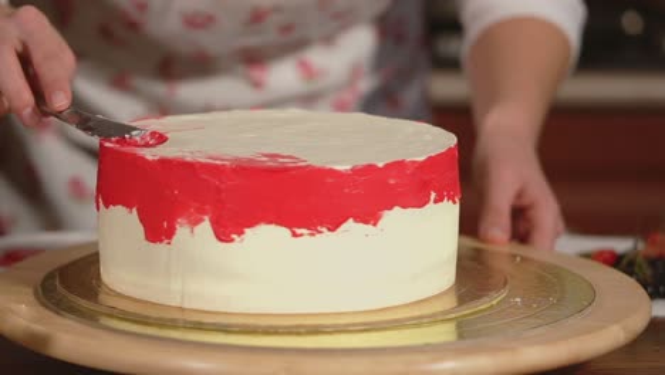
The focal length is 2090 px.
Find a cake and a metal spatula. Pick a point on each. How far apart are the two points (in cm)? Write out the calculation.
Cake: pixel (279, 212), depth: about 124.8 cm
Metal spatula: pixel (80, 115), depth: about 131.8 cm
Offset in the image plane: about 14.1 cm
Depth offset = 131.8 - 124.8 = 7.0 cm
Total distance = sqrt(offset in the image plane^2 + depth offset^2) = sqrt(14.1^2 + 7.0^2) = 15.7 cm
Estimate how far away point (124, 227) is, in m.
1.302
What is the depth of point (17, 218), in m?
1.802
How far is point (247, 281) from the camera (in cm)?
126.1
